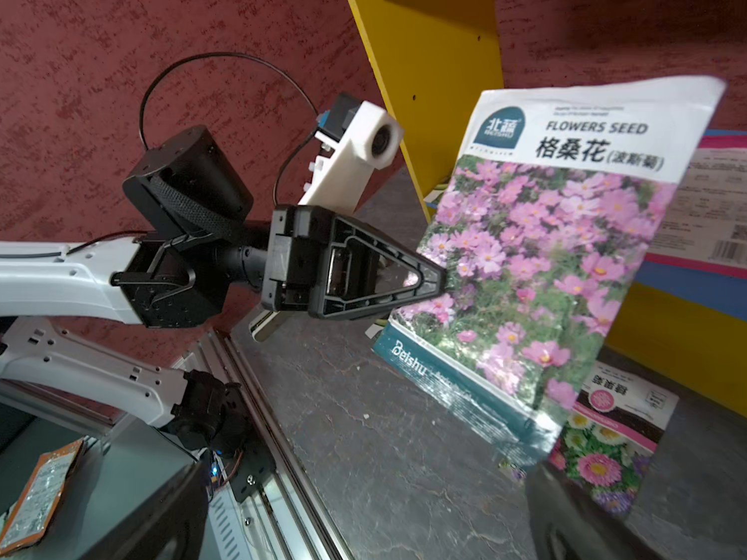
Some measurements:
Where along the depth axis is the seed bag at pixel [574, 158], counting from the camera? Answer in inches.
6.3 in
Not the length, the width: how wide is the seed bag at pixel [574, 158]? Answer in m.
0.102 m
